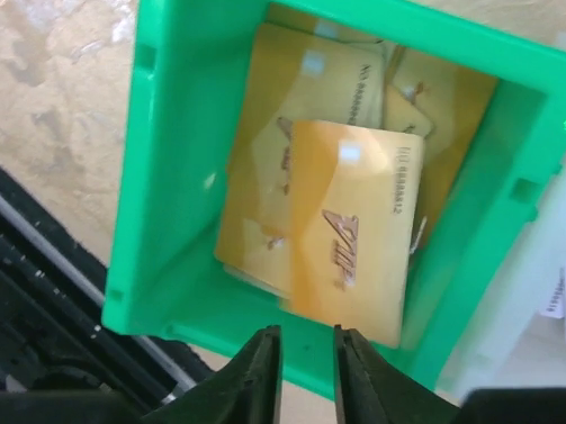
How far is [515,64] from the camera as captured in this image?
0.116 m

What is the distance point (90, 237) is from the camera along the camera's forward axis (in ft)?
0.939

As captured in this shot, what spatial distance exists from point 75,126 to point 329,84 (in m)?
0.138

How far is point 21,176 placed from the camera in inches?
11.08

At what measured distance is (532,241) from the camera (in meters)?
0.132

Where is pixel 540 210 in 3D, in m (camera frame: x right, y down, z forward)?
(0.071, 0.000, 0.129)

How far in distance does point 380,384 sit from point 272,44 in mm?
155

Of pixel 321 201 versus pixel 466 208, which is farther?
pixel 321 201

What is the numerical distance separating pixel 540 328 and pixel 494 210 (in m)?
0.115

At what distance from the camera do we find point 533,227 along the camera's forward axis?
5.17 inches

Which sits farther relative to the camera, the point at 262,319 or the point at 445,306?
the point at 262,319

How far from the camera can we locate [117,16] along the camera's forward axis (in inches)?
8.92

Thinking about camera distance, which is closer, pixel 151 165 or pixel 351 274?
pixel 151 165

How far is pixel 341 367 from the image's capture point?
10.9 centimetres

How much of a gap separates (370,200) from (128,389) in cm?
21.7

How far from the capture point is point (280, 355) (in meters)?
0.123

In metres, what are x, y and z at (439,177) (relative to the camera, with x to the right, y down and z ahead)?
(0.066, -0.015, 0.203)

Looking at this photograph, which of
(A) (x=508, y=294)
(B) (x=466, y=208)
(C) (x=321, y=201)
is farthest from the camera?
(C) (x=321, y=201)

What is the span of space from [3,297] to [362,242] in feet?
0.770

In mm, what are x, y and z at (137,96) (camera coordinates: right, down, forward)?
(-43, -34, 149)

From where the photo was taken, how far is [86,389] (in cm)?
29.7

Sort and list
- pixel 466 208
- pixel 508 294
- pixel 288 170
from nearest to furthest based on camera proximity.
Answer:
pixel 508 294, pixel 466 208, pixel 288 170

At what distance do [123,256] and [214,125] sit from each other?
0.061 m
